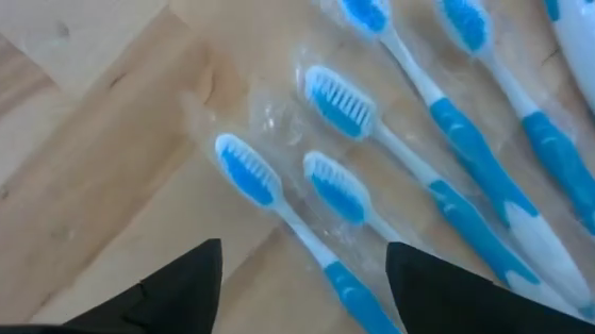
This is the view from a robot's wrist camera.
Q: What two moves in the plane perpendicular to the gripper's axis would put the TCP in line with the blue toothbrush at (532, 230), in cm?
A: right 12.7 and down 2.5
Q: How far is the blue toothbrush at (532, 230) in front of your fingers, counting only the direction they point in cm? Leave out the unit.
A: 6.8
